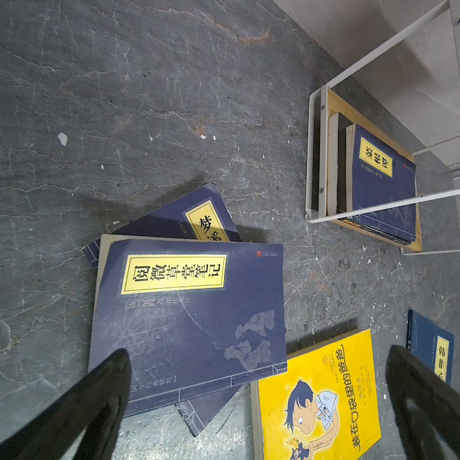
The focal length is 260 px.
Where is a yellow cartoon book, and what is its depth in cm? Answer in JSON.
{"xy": [315, 404], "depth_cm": 30.2}
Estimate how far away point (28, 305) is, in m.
0.185
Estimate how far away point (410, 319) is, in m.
0.497
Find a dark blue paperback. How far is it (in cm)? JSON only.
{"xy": [189, 302], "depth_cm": 23.2}
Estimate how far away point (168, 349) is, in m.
0.216
